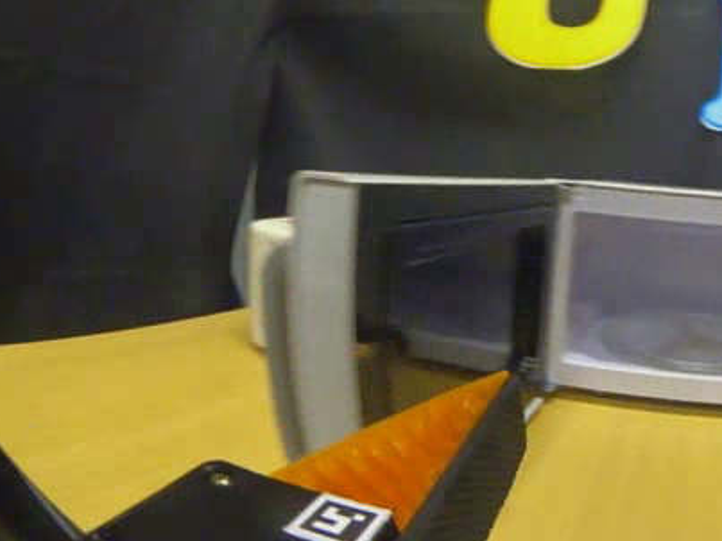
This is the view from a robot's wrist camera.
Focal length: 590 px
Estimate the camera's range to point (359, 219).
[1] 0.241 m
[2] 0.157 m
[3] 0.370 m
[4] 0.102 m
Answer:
[1]
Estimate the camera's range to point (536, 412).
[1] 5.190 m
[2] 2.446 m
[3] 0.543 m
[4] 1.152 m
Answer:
[3]
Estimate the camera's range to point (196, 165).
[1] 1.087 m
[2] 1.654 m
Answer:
[1]
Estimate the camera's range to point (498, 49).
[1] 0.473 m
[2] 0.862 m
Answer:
[2]
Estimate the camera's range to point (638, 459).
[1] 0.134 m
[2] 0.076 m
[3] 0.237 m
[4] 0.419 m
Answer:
[4]
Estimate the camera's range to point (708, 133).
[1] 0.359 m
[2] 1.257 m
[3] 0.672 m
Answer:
[3]
